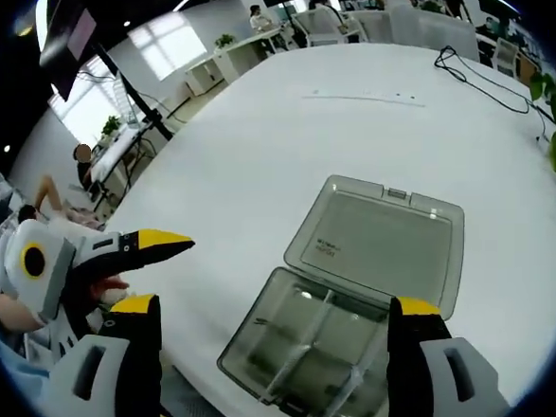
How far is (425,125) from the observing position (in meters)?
0.251

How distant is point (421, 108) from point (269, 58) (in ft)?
2.974

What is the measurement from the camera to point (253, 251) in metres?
0.243

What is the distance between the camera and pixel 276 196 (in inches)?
11.04

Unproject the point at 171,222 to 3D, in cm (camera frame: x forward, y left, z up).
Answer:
(34.1, 20.0, -2.6)

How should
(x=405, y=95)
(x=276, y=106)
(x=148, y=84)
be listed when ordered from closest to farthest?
(x=405, y=95)
(x=276, y=106)
(x=148, y=84)

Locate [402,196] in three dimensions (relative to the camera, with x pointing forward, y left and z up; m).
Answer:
(0.178, -0.128, 0.012)

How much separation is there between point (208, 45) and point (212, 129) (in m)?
5.046

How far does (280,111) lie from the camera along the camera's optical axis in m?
0.419

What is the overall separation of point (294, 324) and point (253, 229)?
0.133m

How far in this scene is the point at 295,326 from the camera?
17.4 centimetres

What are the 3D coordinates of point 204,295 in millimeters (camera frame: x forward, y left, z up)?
(232, 96, -113)

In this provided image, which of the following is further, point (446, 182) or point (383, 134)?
point (383, 134)

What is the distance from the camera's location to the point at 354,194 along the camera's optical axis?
20.7 centimetres

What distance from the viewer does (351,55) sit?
53.4 centimetres

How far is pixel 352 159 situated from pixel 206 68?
4728mm

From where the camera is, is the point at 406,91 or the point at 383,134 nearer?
the point at 383,134

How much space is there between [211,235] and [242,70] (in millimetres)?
3644

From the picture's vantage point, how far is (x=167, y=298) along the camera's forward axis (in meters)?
0.248

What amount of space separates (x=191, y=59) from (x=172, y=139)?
470.0cm

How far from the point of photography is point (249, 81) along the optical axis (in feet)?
2.228

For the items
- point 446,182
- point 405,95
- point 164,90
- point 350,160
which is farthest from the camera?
point 164,90

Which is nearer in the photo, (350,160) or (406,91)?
(350,160)
